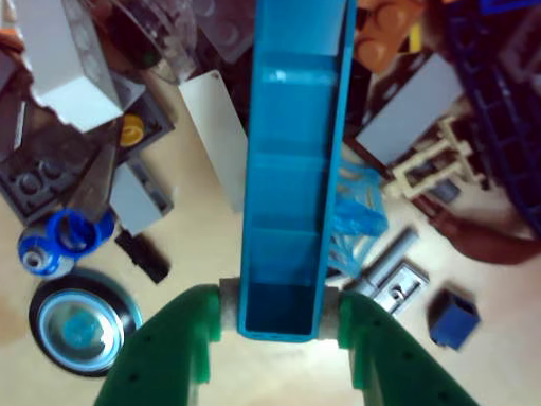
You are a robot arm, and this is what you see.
**Question:** Estimate the camera's range to the point at [265, 140]. Use centimeters. A rough figure will do. Digits only.
**Answer:** 11

**Question:** What's the depth of the point at [436, 82] in this frame? Use centimeters. A rough figure will do. Digits only.
**Answer:** 15

**Question:** Check whether the distance from the camera to the point at [227, 241] exceeds 40cm.
**Answer:** No

**Question:** Let me check the distance from the point at [493, 251] to the point at [467, 154]. Use centimeters. A rough figure will do. Digits only.
**Answer:** 5

**Question:** Give me the range from the camera to the point at [493, 251]. Use centimeters. A rough figure will do. Digits only.
**Answer:** 18

